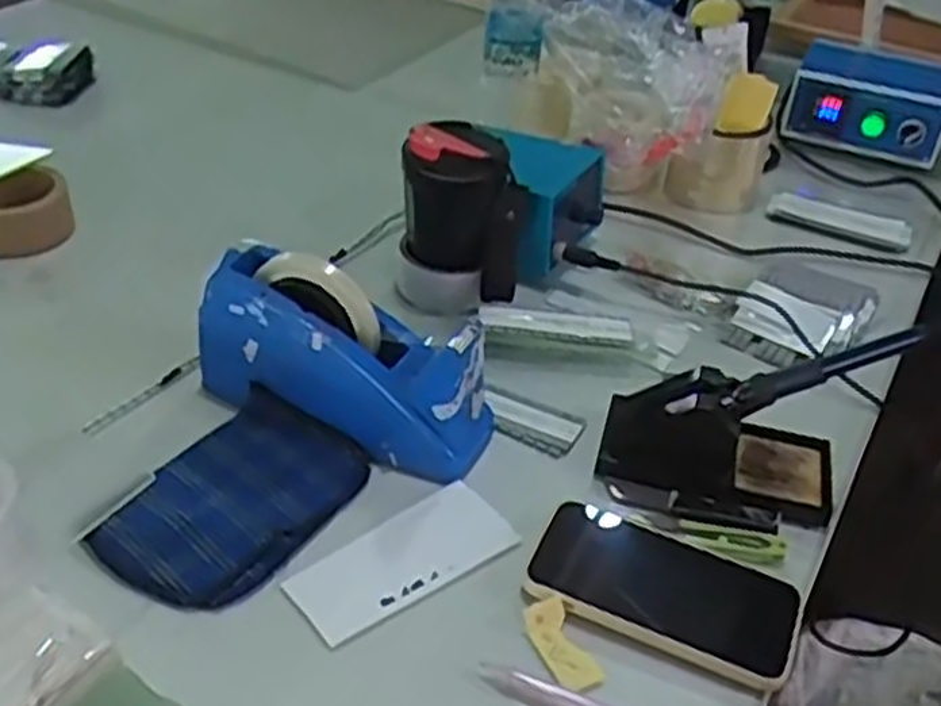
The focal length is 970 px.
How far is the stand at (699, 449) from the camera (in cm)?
66.1
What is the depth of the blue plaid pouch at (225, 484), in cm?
63.0
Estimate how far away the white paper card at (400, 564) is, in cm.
60.4
